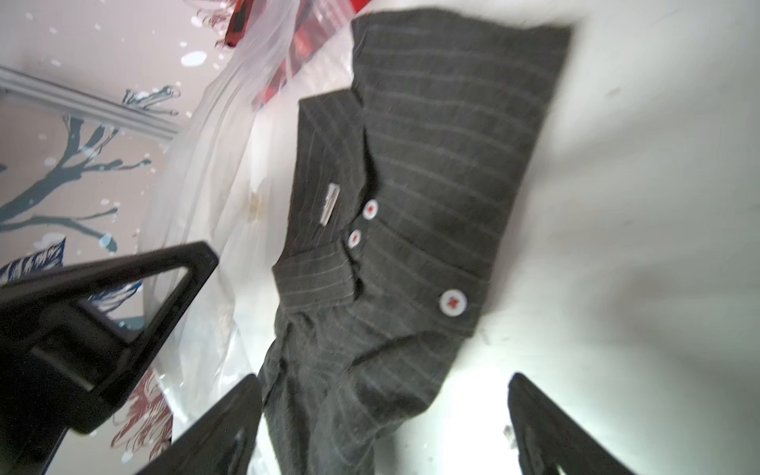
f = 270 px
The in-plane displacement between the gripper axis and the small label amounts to 39 mm to the left and 22 mm up.
